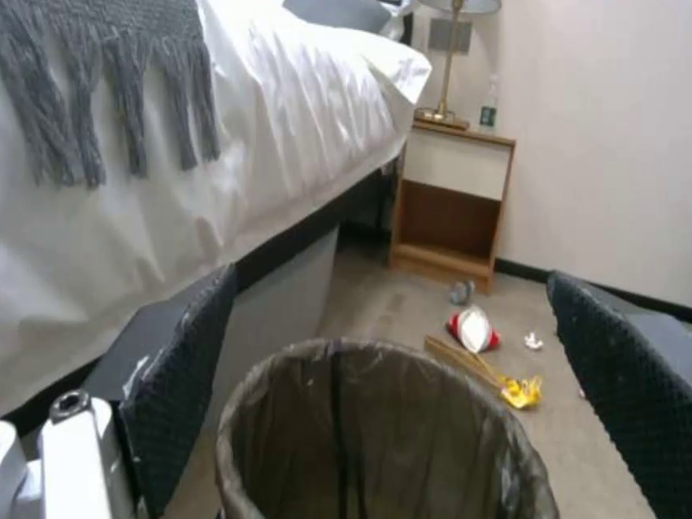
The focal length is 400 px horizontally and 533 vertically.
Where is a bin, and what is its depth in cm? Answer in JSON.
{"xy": [352, 440], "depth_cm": 40.6}
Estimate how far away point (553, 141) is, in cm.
146.4
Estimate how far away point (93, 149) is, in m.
0.29
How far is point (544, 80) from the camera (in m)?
1.43
